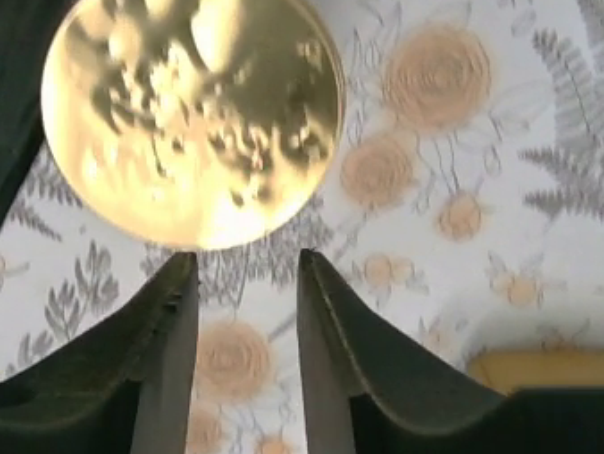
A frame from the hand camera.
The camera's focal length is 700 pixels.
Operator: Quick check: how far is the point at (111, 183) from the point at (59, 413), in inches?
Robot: about 5.1 inches
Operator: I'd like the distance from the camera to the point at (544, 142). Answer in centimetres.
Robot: about 27.1 centimetres
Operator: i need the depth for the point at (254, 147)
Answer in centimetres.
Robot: about 19.0 centimetres
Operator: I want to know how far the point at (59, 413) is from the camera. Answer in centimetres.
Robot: about 6.7 centimetres
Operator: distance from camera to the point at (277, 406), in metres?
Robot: about 0.318 metres
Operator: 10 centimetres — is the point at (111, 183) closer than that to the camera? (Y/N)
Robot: N
